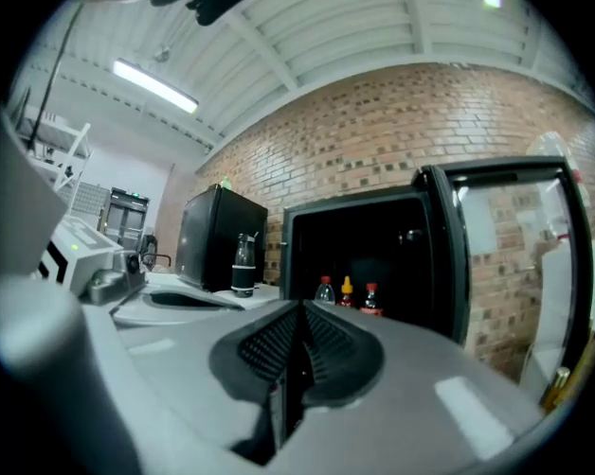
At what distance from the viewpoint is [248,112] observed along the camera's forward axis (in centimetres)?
160.4

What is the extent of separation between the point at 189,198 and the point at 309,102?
2.540m

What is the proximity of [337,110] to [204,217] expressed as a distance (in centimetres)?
114.6

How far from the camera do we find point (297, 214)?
388 mm

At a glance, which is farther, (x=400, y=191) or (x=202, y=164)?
(x=202, y=164)

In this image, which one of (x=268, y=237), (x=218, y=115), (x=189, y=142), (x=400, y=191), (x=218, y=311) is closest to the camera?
(x=218, y=311)

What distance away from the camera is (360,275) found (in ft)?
1.822

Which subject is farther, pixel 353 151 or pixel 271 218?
pixel 271 218

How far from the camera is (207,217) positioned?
587 mm

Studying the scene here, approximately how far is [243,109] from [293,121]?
126.5cm

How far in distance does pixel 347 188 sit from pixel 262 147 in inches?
38.59

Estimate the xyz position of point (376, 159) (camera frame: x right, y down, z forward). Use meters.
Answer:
(0.419, -0.413, 0.640)

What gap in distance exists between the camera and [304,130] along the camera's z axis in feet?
3.127

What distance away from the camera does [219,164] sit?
67.60 inches

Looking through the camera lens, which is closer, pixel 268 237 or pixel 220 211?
pixel 220 211

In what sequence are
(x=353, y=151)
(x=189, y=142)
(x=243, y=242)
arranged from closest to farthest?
1. (x=243, y=242)
2. (x=353, y=151)
3. (x=189, y=142)

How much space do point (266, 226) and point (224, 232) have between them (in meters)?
0.307

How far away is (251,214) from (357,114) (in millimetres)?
957

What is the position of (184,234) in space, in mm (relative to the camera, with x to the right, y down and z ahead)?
(-667, -16, 717)

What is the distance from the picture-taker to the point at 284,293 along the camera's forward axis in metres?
0.364

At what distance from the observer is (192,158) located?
6.990 ft

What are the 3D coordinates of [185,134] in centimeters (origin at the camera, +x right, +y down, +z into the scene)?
(-212.0, -191.2, 190.6)

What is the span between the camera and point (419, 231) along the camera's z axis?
246mm
